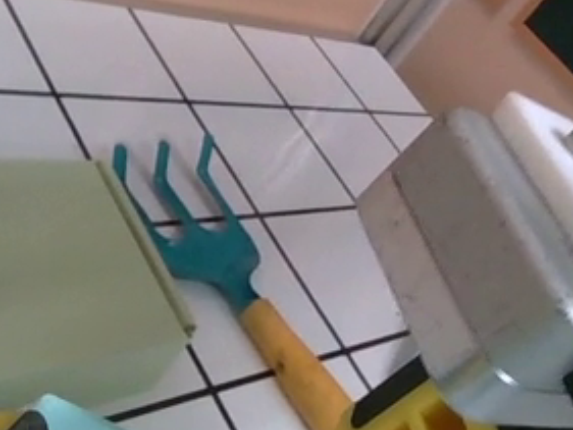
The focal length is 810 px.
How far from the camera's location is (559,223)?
4.35 inches

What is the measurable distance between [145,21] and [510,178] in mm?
506

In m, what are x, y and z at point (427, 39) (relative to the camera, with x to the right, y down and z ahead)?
(0.146, -0.183, 0.826)

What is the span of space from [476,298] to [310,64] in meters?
0.598

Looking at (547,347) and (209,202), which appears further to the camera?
(209,202)

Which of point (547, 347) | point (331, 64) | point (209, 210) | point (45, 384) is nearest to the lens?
point (547, 347)

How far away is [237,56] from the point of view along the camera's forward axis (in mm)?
624

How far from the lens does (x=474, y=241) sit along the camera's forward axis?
4.35 inches

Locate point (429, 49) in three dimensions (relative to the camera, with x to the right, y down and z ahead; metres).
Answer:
(0.148, -0.172, 0.827)

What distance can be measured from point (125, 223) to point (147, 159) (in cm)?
11.2

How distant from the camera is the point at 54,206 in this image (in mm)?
352

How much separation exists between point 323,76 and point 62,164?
354mm

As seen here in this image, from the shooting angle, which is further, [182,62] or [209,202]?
[182,62]

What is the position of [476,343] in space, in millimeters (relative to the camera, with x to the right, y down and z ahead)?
(25, 17, 107)

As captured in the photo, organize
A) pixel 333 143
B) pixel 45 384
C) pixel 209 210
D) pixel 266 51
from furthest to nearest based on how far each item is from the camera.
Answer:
pixel 266 51, pixel 333 143, pixel 209 210, pixel 45 384

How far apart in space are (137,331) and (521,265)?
24.9 cm

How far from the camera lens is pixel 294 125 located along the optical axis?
0.601m

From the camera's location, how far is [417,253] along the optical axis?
0.384 ft

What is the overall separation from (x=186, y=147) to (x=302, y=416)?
187 millimetres

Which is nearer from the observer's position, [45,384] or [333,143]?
[45,384]

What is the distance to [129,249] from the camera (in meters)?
0.360

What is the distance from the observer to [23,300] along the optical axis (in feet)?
1.024

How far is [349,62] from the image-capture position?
738 millimetres
